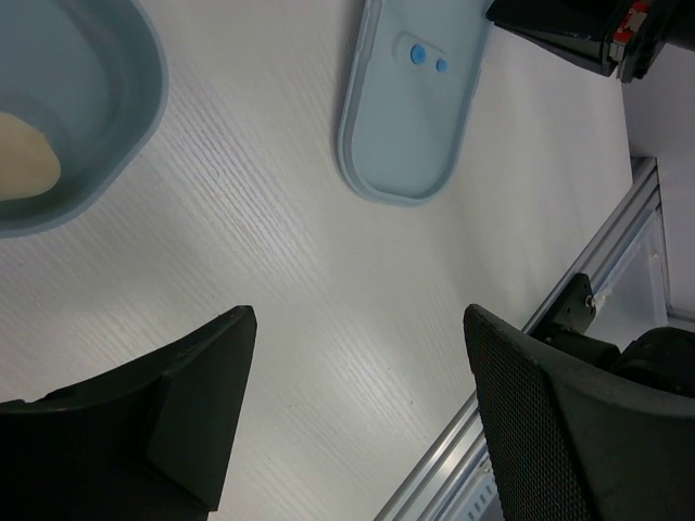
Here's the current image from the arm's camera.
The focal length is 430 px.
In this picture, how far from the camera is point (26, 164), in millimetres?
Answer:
154 millimetres
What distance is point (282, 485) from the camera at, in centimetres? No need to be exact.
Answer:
28 centimetres
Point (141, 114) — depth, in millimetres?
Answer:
171 millimetres
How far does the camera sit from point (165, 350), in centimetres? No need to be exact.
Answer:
10 centimetres
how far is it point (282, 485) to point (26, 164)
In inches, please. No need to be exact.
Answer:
9 inches
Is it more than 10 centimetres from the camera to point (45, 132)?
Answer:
yes
